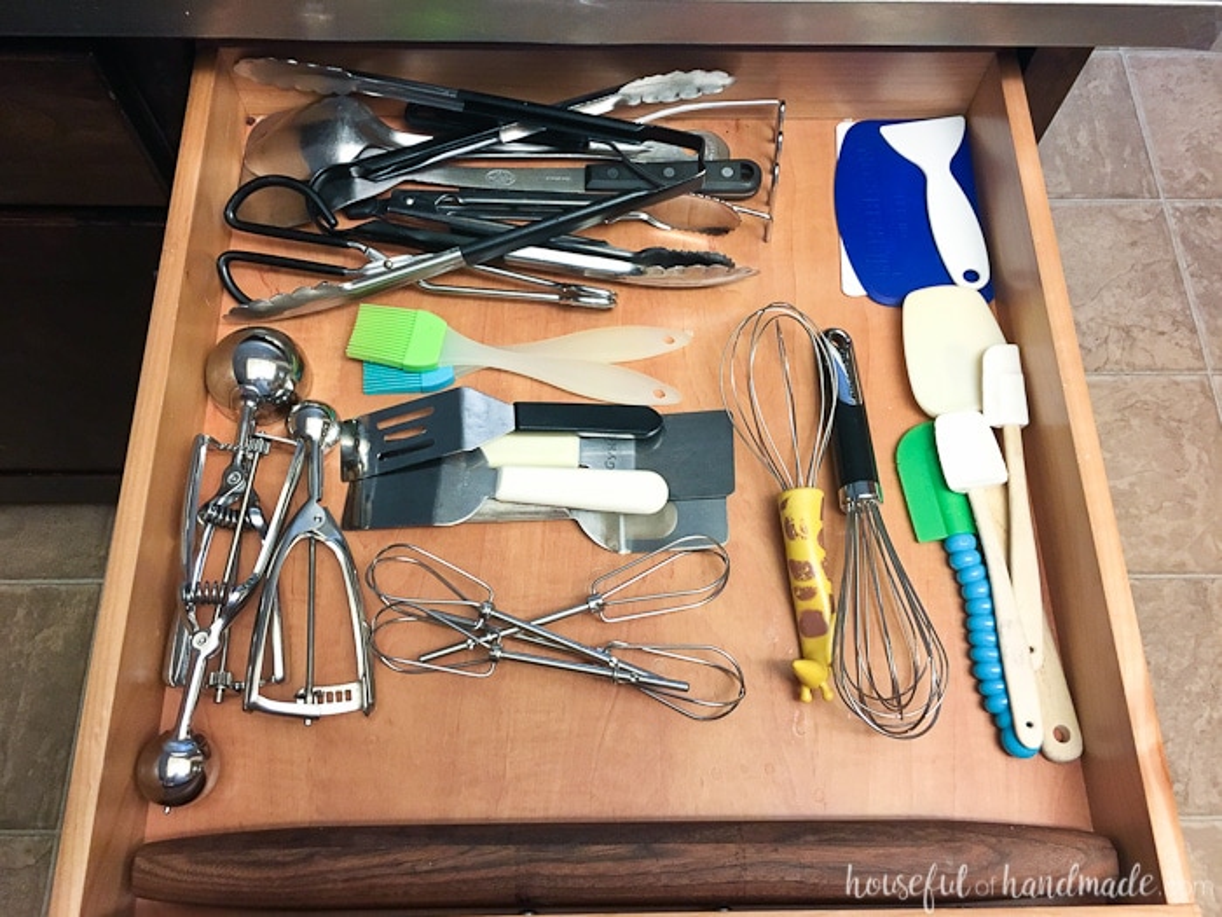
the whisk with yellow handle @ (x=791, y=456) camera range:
81 cm.
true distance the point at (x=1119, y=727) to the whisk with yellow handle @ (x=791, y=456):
22 cm.
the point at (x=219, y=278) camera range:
84 cm.
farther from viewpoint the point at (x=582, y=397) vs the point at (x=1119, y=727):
The point at (x=582, y=397).
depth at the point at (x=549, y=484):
78 cm.
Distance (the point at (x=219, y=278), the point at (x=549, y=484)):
23 cm.
